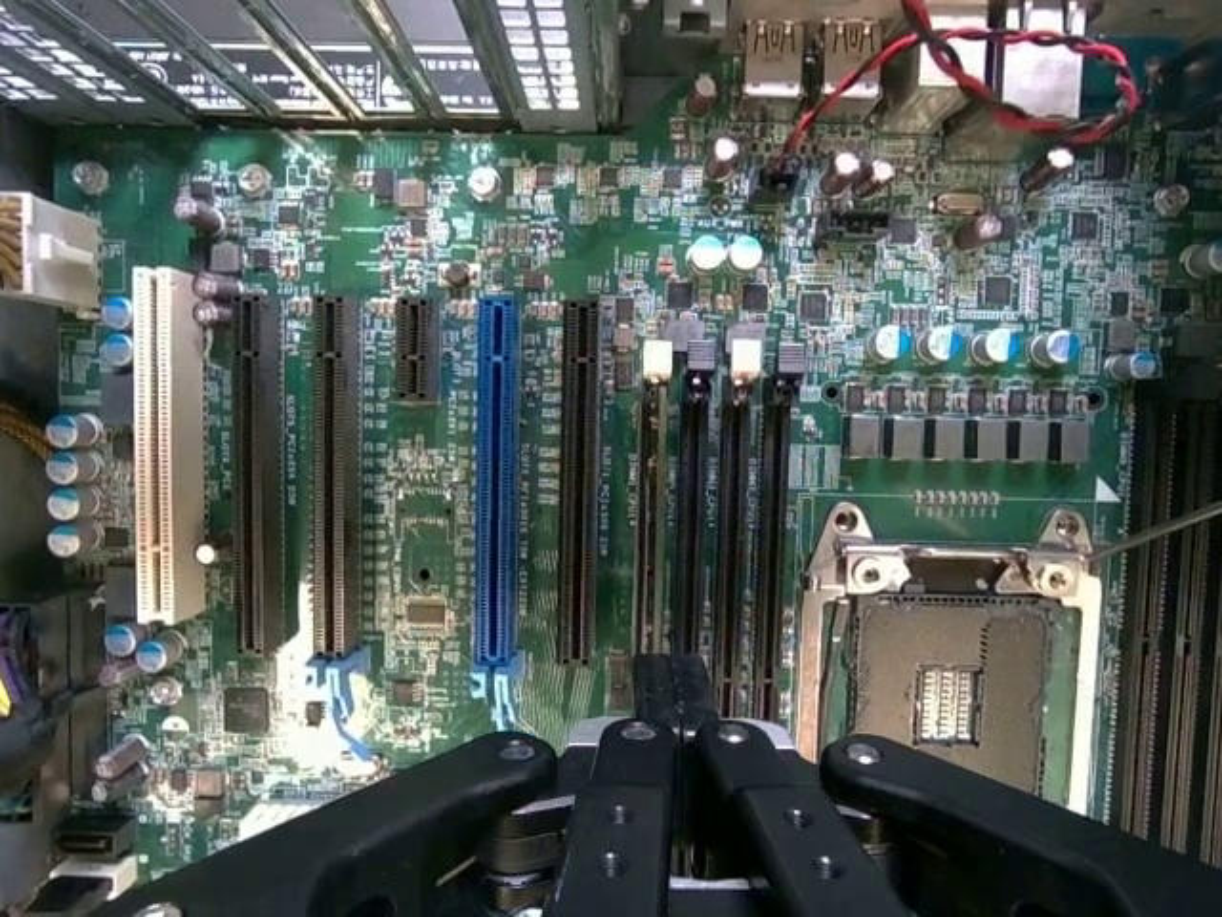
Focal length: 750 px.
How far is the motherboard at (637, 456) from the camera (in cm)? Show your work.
True span ≈ 27.0 cm
Edge pixels: (66, 493), (1133, 425)
Span in the image = √((1133 - 66)² + (493 - 425)²) = 1069 px
Distance from the camera = focal length × true span / span in the image = 750 × 27.0 / 1069 = 18.9 cm
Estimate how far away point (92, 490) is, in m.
0.192
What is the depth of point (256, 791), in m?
0.200
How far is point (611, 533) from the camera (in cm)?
19.3
